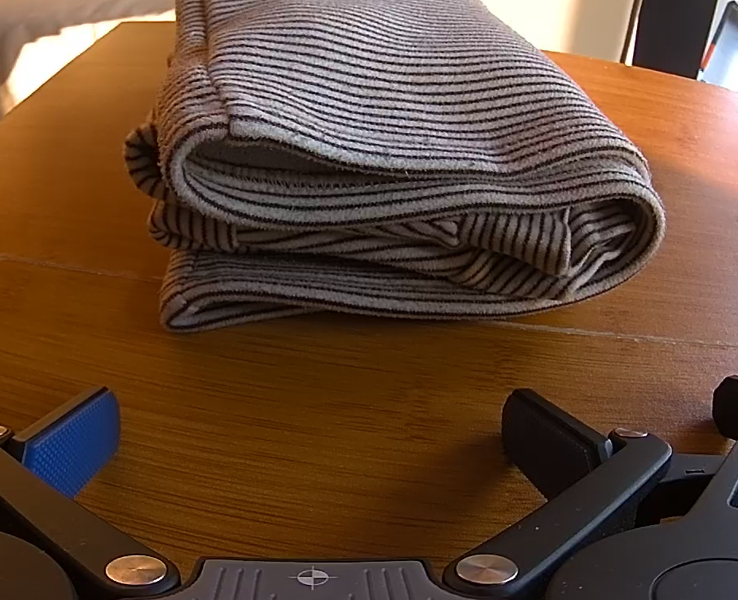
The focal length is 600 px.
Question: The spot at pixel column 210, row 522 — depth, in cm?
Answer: 14 centimeters

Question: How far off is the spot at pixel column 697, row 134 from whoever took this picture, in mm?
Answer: 311 millimeters

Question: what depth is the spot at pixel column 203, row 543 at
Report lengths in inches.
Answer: 5 inches

